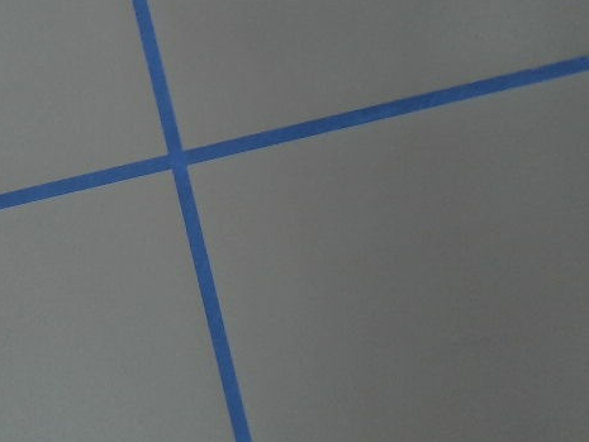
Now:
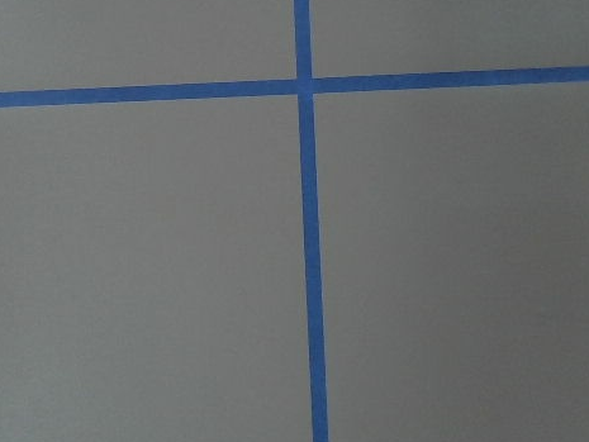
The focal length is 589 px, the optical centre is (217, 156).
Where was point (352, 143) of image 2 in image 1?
[234, 207]
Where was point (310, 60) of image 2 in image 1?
[178, 134]
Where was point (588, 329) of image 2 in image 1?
[502, 349]
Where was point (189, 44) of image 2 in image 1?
[58, 140]
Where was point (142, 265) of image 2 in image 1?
[52, 366]
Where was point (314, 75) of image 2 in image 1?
[185, 148]
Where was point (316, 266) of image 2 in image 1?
[221, 336]
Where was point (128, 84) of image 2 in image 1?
[6, 190]
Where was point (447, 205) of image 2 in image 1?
[338, 251]
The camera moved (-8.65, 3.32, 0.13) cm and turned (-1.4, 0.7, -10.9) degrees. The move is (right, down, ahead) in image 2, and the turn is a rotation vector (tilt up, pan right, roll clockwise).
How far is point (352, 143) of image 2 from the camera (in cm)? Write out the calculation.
Match in image 1: (234, 207)
Lens distortion: small
Without the rotation = (234, 207) rotated by (1.4, -0.7, 10.9) degrees = (218, 194)
Disparity in x = 218 - 352 = -134 px
Pixels from centre = 218 - 217 = 1 px
Depth = (focal length * move right - pixels from centre * move ahead) / disparity = (589 * (-8.65) - 1 * 0.13) / (-134) = (-5094.85 - 0.13) / (-134) = -5094.98 / (-134) = 38.0 cm
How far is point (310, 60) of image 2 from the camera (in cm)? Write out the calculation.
Match in image 1: (178, 134)
Lens distortion: small
Without the rotation = (178, 134) rotated by (1.4, -0.7, 10.9) degrees = (177, 112)
Disparity in x = 177 - 310 = -133 px
Pixels from centre = 177 - 217 = -40 px
Depth = (focal length * move right - pixels from centre * move ahead) / disparity = (589 * (-8.65) - (-40) * 0.13) / (-133) = (-5094.85 - (-5.2)) / (-133) = -5089.65 / (-133) = 38.3 cm
